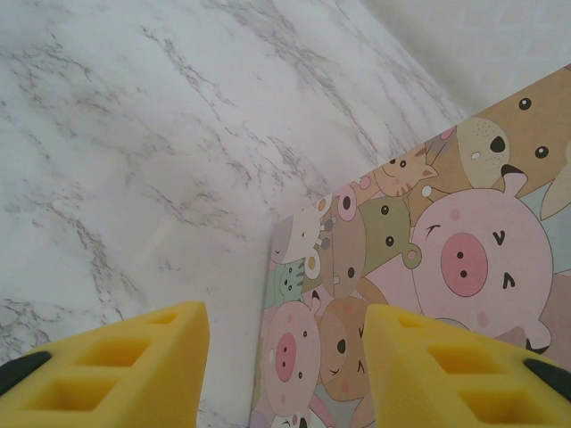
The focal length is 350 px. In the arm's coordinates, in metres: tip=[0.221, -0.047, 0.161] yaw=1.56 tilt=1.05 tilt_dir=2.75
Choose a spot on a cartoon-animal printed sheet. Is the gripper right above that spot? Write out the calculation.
Cartoon-animal printed sheet: pixel (452, 234)
Spot straight below the gripper: (151, 347)
Offset right in the image ≈ 0.080 m
Offset up in the image ≈ 0.042 m
Image right, in the arm's axes = (cos(yaw), sin(yaw)) = (cos(1.56), sin(1.56)) = (0.011, 1.000)
Image up, in the arm's axes = (-sin(yaw), cos(yaw)) = (-1.000, 0.011)
Move = offset right · image right + offset up · image up = 0.080 · (0.011, 1.000) + 0.042 · (-1.000, 0.011) = (-0.041, 0.080) m
Target = tip + move = (0.221, -0.047) + (-0.041, 0.080) = (0.180, 0.033) m
Length of the move = √((-0.041)² + 0.080²) = 0.090 m
Lined up (within 0.02 m)? 0.090 ≥ 0.02, so no
